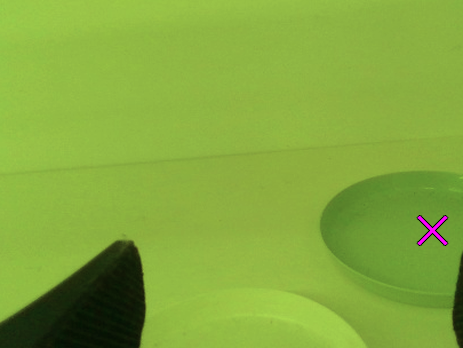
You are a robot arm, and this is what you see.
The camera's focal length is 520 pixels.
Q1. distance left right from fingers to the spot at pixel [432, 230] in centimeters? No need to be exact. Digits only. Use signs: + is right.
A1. 14

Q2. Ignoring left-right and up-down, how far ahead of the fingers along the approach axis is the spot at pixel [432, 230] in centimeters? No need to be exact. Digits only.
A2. 31

